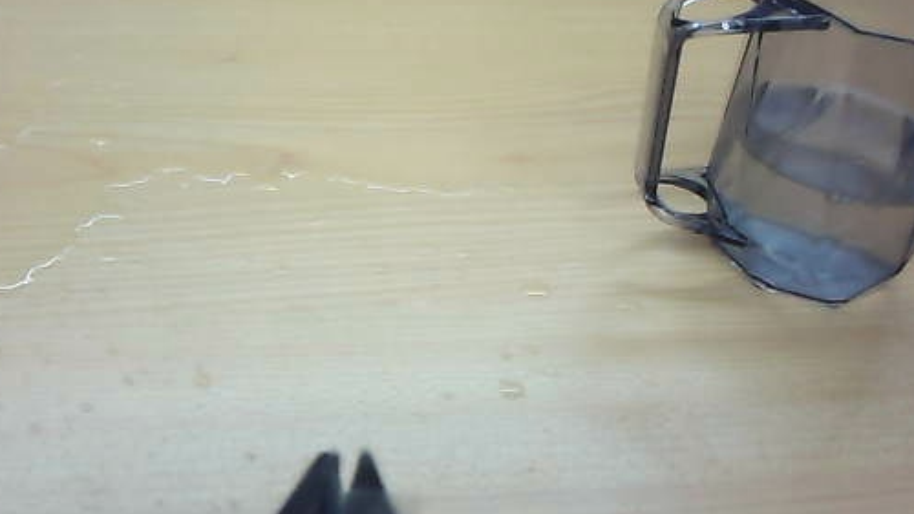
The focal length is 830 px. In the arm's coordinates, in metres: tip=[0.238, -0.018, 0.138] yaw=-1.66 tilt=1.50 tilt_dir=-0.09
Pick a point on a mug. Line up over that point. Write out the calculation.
Mug: at (860, 114)
Where the gripper would land: below the image
Gap right in the image ≈ 0.126 m
Gap up in the image ≈ 0.140 m
Image right, in the arm's axes = (cos(yaw), sin(yaw)) = (cos(-1.66), sin(-1.66)) = (-0.089, -0.996)
Image up, in the arm's axes = (-sin(yaw), cos(yaw)) = (0.996, -0.089)
Move = gap right * image right + gap up * image up = 0.126 * (-0.089, -0.996) + 0.140 * (0.996, -0.089) = (0.128, -0.138) m
New position = tip + move = (0.238, -0.018) + (0.128, -0.138) = (0.366, -0.156) m
Distance to move = sqrt(0.128^2 + (-0.138)^2) = 0.188 m
Lined up before moving (within 0.02 m)? 0.188 >= 0.02, so no
